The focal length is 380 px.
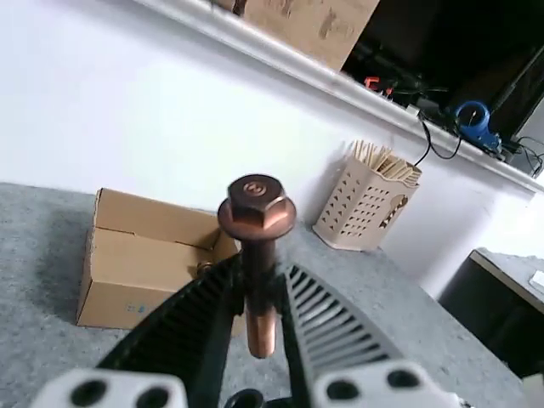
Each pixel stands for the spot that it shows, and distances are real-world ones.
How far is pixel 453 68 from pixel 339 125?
320mm

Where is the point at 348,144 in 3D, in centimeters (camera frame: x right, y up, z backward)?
(12.8, 9.7, -63.8)

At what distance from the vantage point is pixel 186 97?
18.85 inches

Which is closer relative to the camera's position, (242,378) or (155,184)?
(242,378)

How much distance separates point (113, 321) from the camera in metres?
0.321

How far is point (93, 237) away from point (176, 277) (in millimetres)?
108

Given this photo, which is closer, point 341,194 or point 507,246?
point 341,194

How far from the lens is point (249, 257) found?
0.113 m

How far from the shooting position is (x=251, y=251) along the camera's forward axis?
0.367 ft

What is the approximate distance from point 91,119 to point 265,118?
225 mm

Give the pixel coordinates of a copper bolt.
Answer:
[256, 254]

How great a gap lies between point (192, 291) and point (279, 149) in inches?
19.24

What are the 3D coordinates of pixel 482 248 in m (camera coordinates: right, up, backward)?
(0.533, -0.114, -0.975)

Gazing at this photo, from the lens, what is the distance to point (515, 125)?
85.5cm

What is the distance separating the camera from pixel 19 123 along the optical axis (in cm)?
40.7

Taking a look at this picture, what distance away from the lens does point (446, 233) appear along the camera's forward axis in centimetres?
85.5

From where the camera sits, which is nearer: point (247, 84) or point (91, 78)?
point (91, 78)

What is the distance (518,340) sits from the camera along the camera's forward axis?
0.929m
